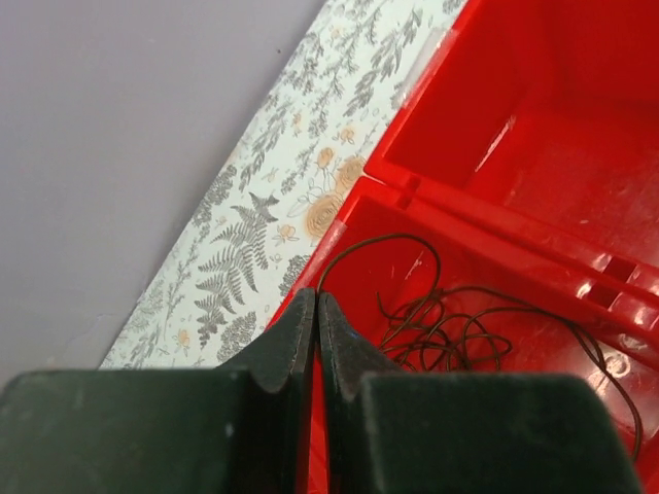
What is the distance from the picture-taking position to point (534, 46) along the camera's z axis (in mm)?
215

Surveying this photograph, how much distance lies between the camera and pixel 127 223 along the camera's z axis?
427 millimetres

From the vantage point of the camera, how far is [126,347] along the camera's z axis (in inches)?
18.33

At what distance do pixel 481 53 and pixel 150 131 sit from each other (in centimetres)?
31.5

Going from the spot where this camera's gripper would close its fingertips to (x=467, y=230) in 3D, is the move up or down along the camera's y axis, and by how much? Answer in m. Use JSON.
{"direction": "up", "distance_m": 0.027}

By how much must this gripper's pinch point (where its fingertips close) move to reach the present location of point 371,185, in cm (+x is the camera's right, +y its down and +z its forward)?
(2.7, -5.1, 5.7)

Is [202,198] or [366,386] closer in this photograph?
[366,386]

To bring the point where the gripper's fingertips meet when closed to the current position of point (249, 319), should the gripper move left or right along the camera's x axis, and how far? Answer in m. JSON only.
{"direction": "left", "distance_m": 0.060}

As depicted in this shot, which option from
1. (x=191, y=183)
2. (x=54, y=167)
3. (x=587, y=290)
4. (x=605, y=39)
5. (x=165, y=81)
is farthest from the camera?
(x=191, y=183)

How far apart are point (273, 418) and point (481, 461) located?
0.024m

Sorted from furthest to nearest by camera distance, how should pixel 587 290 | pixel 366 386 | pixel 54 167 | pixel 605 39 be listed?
pixel 54 167 > pixel 605 39 > pixel 587 290 > pixel 366 386

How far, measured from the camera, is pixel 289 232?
0.351 m

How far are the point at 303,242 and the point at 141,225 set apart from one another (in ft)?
0.684

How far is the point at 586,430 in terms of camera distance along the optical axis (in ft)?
0.102

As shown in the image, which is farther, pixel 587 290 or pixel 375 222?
pixel 375 222

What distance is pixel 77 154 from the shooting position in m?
0.369

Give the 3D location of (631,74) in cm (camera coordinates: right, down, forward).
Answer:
(15.2, -8.7, 19.6)

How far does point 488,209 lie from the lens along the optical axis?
0.163 m

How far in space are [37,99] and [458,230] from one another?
357 millimetres

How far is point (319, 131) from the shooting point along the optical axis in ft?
1.213

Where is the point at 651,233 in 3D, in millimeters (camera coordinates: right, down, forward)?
(156, -8, 189)

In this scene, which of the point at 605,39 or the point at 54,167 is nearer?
the point at 605,39

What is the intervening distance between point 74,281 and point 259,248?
0.700 ft

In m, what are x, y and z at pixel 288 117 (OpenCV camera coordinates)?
(-0.033, -0.134, 0.406)

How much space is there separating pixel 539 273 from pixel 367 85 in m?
0.258

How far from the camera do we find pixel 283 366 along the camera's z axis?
7.8cm

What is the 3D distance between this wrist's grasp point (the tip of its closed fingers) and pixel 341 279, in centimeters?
7.0
